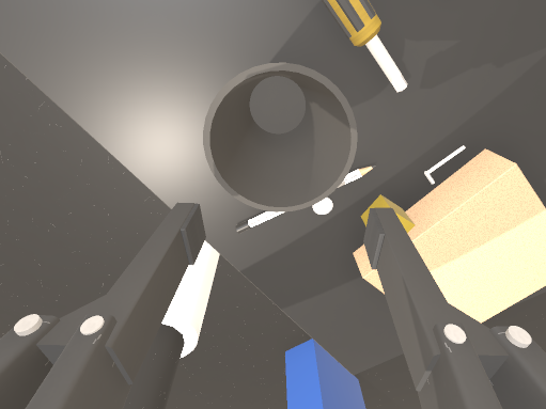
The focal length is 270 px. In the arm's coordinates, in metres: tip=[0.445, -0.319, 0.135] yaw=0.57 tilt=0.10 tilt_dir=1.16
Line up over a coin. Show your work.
Coin: pixel (323, 206)
Where the gripper would land: (279, 147)
Error right in the picture ~ 0.043 m
Error up in the picture ~ -0.070 m
Picture right, in the arm's axes = (cos(yaw), sin(yaw)) = (cos(0.57), sin(0.57)) = (0.842, 0.540)
Picture up, in the arm's axes = (-sin(yaw), cos(yaw)) = (-0.540, 0.842)
Move = error right * picture right + error up * picture up = 0.043 * (0.842, 0.540) + (-0.070) * (-0.540, 0.842) = (0.074, -0.036) m
New position = tip + move = (0.445, -0.319) + (0.074, -0.036) = (0.519, -0.355) m
Length of the move = sqrt(0.074**2 + (-0.036)**2) = 0.082 m
Already lined up (within 0.02 m)? 0.082 >= 0.02, so no
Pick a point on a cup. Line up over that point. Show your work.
Cup: pixel (280, 137)
Where the gripper would land: (279, 147)
Error right in the picture ~ 0.001 m
Error up in the picture ~ 0.002 m
Picture right, in the arm's axes = (cos(yaw), sin(yaw)) = (cos(0.57), sin(0.57)) = (0.842, 0.540)
Picture up, in the arm's axes = (-sin(yaw), cos(yaw)) = (-0.540, 0.842)
Move = error right * picture right + error up * picture up = 0.001 * (0.842, 0.540) + 0.002 * (-0.540, 0.842) = (0.000, 0.002) m
New position = tip + move = (0.445, -0.319) + (0.000, 0.002) = (0.445, -0.317) m
Length of the move = sqrt(0.000**2 + 0.002**2) = 0.002 m
Already lined up (within 0.02 m)? 0.002 < 0.02, so yes
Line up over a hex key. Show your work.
Hex key: pixel (441, 162)
Where the gripper would land: (279, 147)
Error right in the picture ~ 0.150 m
Error up in the picture ~ -0.025 m
Picture right, in the arm's axes = (cos(yaw), sin(yaw)) = (cos(0.57), sin(0.57)) = (0.842, 0.540)
Picture up, in the arm's axes = (-sin(yaw), cos(yaw)) = (-0.540, 0.842)
Move = error right * picture right + error up * picture up = 0.150 * (0.842, 0.540) + (-0.025) * (-0.540, 0.842) = (0.140, 0.060) m
New position = tip + move = (0.445, -0.319) + (0.140, 0.060) = (0.585, -0.259) m
Length of the move = sqrt(0.140**2 + 0.060**2) = 0.152 m
Already lined up (within 0.02 m)? 0.152 >= 0.02, so no
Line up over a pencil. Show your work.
Pencil: pixel (270, 215)
Where the gripper would land: (279, 147)
Error right in the picture ~ -0.009 m
Error up in the picture ~ -0.075 m
Picture right, in the arm's axes = (cos(yaw), sin(yaw)) = (cos(0.57), sin(0.57)) = (0.842, 0.540)
Picture up, in the arm's axes = (-sin(yaw), cos(yaw)) = (-0.540, 0.842)
Move = error right * picture right + error up * picture up = -0.009 * (0.842, 0.540) + (-0.075) * (-0.540, 0.842) = (0.033, -0.068) m
New position = tip + move = (0.445, -0.319) + (0.033, -0.068) = (0.478, -0.387) m
Length of the move = sqrt(0.033**2 + (-0.068)**2) = 0.076 m
Already lined up (within 0.02 m)? 0.076 >= 0.02, so no
